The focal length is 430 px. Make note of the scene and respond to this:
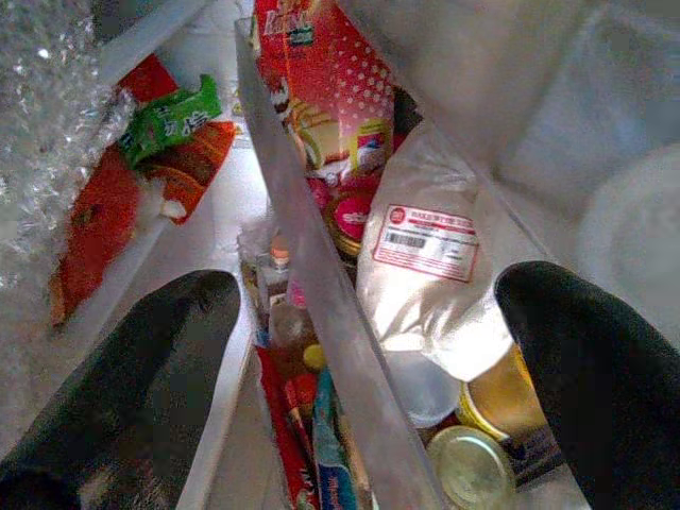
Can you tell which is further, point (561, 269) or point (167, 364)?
point (561, 269)

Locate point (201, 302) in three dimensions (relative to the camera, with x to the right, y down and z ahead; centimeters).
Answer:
(-2.7, 0.9, 8.0)

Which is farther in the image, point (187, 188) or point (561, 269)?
point (187, 188)

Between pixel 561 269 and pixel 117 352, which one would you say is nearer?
pixel 117 352

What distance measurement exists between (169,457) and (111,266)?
1.665 ft

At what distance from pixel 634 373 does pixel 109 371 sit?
2.95 inches

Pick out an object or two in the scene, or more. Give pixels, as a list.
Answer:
- door shelf [328,319]
- white bag [425,276]

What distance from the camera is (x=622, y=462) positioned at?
0.063 metres

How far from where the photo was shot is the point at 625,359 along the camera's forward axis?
0.206 feet

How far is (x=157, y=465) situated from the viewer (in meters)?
0.065

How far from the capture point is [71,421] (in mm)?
56

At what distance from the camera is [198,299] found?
0.080 meters

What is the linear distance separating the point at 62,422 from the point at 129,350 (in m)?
0.012

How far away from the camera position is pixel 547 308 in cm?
8.3

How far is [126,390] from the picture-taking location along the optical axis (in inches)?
2.33

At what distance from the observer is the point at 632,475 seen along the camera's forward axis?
0.062m

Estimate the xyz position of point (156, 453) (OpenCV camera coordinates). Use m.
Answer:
(-0.028, 0.030, 0.064)
